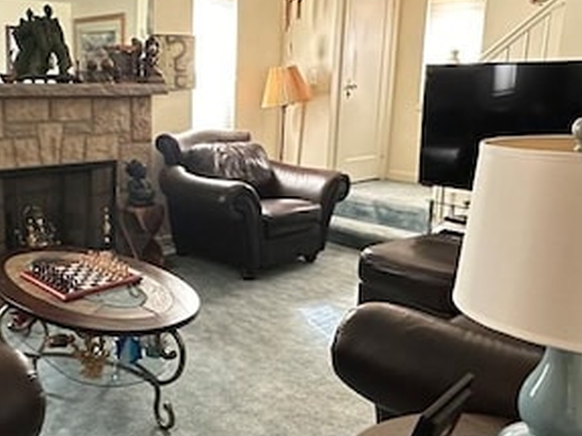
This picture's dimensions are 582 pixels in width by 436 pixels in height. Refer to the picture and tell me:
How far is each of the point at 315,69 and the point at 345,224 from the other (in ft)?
4.95

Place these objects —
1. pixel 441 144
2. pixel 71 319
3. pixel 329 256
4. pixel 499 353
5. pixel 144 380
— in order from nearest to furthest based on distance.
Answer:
pixel 499 353 < pixel 71 319 < pixel 144 380 < pixel 441 144 < pixel 329 256

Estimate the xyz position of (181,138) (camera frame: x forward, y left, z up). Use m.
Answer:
(4.35, 0.87, 0.61)

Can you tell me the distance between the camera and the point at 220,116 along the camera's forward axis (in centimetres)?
511

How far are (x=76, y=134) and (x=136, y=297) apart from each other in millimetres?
1929

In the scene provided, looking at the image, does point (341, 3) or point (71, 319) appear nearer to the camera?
point (71, 319)

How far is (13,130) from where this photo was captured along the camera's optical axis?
3344 mm

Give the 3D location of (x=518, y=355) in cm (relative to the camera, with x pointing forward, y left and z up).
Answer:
(149, -49, -31)

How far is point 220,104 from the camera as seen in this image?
5085 millimetres

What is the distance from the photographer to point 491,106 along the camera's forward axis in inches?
148

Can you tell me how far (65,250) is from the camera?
9.09ft

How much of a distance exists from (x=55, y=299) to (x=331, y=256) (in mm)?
2787

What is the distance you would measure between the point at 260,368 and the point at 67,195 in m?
1.99

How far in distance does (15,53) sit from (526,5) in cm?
419

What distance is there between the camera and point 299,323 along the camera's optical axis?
3329mm

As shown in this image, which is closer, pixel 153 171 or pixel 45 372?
pixel 45 372

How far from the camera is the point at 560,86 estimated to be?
362cm

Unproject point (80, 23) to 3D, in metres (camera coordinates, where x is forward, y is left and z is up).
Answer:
(3.69, 1.45, 1.34)

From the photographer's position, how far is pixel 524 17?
5.35 meters

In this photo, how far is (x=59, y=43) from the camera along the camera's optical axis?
11.2 ft

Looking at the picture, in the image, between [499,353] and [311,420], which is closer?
[499,353]

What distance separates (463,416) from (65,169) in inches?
122

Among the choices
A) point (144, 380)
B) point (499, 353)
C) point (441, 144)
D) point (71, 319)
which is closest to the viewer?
point (499, 353)
